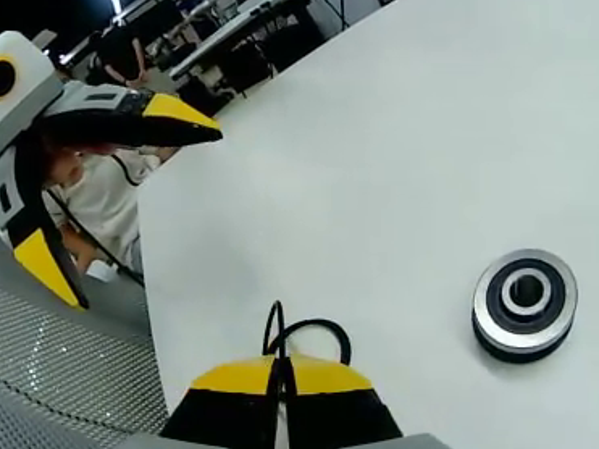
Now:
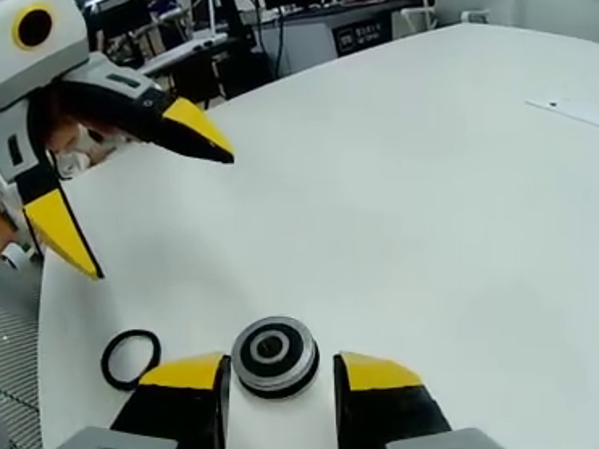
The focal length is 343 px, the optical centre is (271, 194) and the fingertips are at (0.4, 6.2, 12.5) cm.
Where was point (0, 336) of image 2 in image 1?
[98, 355]
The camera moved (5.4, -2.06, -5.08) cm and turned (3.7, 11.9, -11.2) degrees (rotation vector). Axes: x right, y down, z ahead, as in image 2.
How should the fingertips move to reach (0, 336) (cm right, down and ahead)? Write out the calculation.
Same point in image 1: (98, 355)
Lens distortion: too large to triangulate
Depth by eye ~ 19.9 cm
Right of the camera ~ -22.4 cm
Down from the camera ~ 11.8 cm
From the fingertips = (right, down, depth) - fingertips = (-22.4, 11.8, 19.9) - (0.4, 6.2, 12.5) = (-22.8, 5.6, 7.4) cm
Between the fingers? no
